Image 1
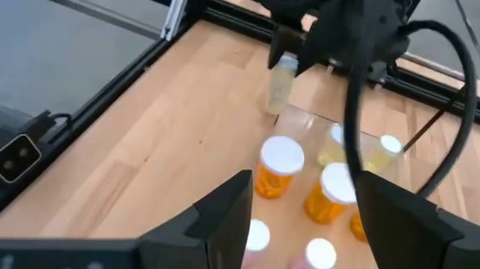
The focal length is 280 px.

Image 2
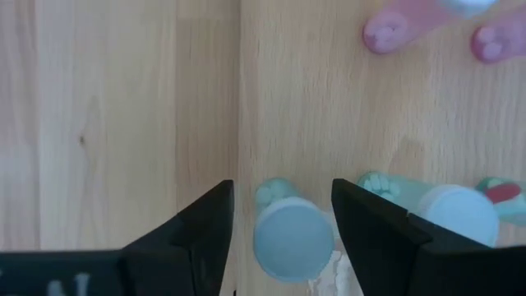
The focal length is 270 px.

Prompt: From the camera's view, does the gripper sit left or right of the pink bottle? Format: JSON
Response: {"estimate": "left"}

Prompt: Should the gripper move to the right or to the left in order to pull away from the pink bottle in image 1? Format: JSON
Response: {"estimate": "left"}

